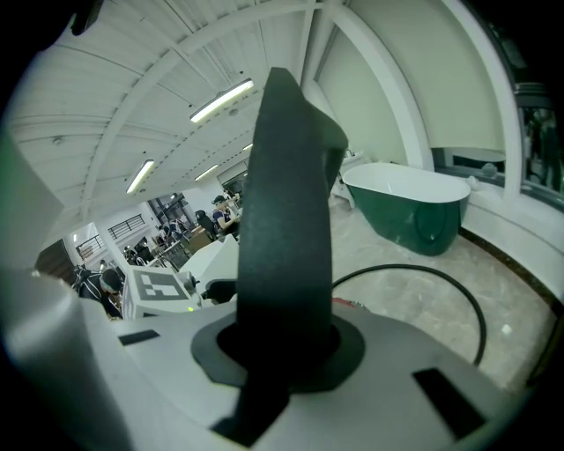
**Question:** quick check: the nozzle at pixel 286,220 or pixel 381,275 closer to cam?
(A) pixel 381,275
(B) the nozzle at pixel 286,220
**Answer:** (B) the nozzle at pixel 286,220

**Question:** Taking depth into account, what's the distance between pixel 260,181 and pixel 381,275?
(A) 98.1 in
(B) 48.0 in
**Answer:** (B) 48.0 in

**Question:** Give the depth of pixel 178,144 relative to the camera.
(A) 324.1 in
(B) 173.9 in
(C) 93.3 in
**Answer:** (C) 93.3 in

**Question:** In this picture, how far from the camera is pixel 260,181?
(A) 1.1 in
(B) 0.5 in
(C) 2.4 in
**Answer:** (C) 2.4 in

**Question:** Measure pixel 314,218 to pixel 241,164, straight line.
(A) 467.9 in
(B) 893.9 in
(C) 245.0 in
(D) 128.2 in
**Answer:** (C) 245.0 in

**Question:** So how far away from us is pixel 314,218 in this picture?
(A) 23.5 in
(B) 5.2 in
(C) 2.5 in
(D) 11.1 in
**Answer:** (C) 2.5 in

**Question:** Compare the depth of pixel 295,266 and pixel 195,186. Which is farther?
(A) pixel 195,186
(B) pixel 295,266
**Answer:** (A) pixel 195,186

